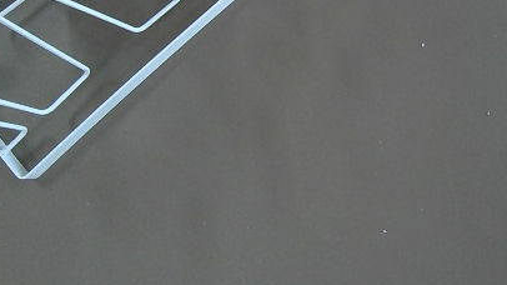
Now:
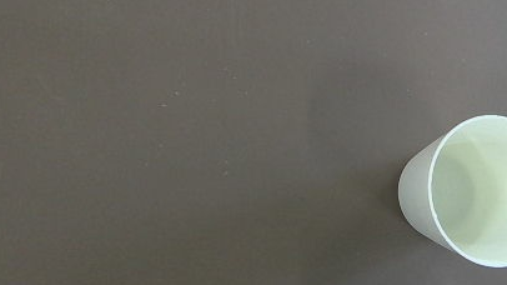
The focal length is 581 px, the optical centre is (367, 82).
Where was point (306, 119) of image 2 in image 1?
out of view
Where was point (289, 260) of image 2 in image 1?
out of view
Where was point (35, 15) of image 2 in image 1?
out of view
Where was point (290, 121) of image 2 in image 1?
out of view
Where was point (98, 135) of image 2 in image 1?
out of view
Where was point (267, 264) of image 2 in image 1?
out of view
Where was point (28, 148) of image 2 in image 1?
out of view
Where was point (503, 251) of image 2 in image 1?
out of view
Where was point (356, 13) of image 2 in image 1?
out of view
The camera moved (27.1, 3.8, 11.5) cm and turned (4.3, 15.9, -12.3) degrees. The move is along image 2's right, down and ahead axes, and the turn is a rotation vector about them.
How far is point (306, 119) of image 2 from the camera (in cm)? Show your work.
In image 1: out of view, so can't triangulate
Depth ≈ 36.6 cm
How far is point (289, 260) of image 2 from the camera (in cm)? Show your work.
In image 1: out of view, so can't triangulate
Depth ≈ 34.5 cm
